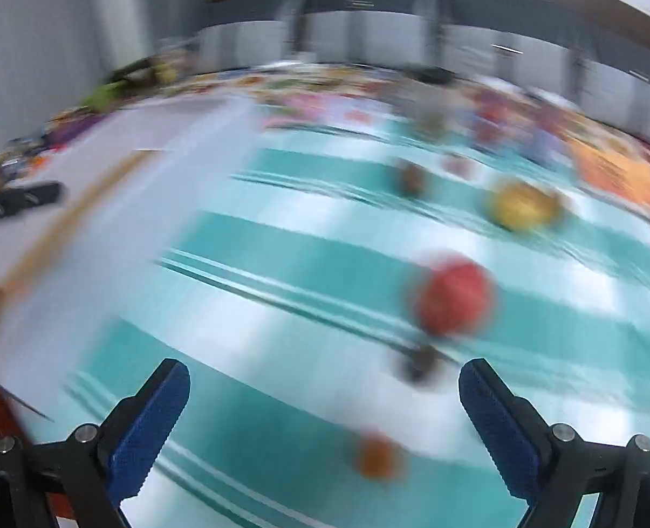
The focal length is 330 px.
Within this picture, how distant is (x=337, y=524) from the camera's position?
170 millimetres

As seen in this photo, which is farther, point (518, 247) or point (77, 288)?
point (518, 247)

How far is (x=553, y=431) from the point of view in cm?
6.2

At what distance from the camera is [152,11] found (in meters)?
1.270

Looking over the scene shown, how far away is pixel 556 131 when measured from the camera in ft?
1.331

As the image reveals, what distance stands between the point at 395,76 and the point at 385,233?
0.979 meters

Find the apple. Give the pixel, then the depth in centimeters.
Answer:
[455,299], 23.2 centimeters

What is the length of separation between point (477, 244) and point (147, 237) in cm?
36.0

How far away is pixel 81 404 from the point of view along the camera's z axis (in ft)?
0.756

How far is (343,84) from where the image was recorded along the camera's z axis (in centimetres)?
100.6

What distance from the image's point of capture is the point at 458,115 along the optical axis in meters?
0.488

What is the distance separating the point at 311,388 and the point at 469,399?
16.5cm

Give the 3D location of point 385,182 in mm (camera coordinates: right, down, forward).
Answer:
(81, -109, 431)

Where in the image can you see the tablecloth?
(264, 274)

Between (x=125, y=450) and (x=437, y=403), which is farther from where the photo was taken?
(x=437, y=403)

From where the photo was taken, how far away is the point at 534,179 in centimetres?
43.1

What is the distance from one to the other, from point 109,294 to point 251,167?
11.43 inches

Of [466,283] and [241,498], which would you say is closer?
[241,498]

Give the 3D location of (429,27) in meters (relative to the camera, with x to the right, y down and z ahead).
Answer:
(0.410, -0.926, 1.011)
